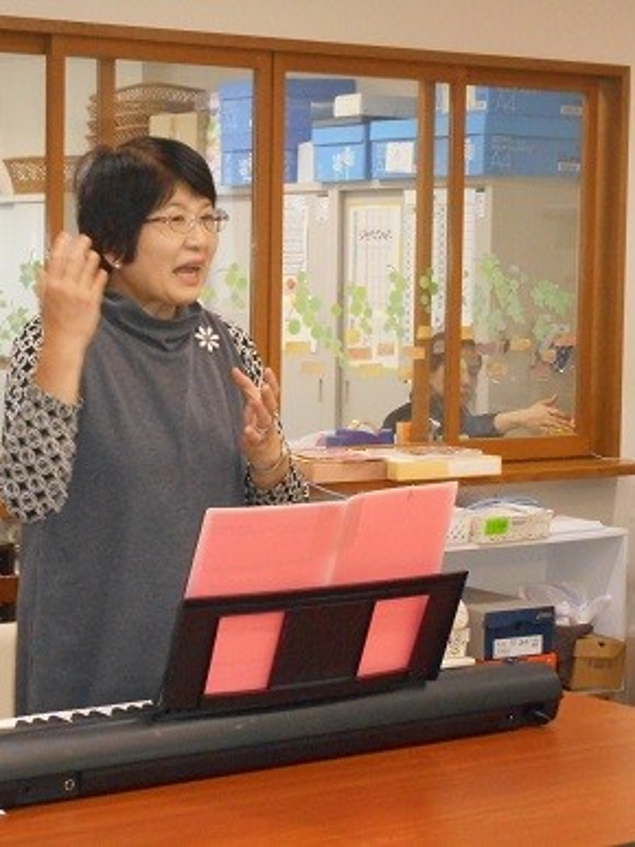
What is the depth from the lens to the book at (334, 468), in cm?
509.8
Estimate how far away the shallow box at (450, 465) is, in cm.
534.7
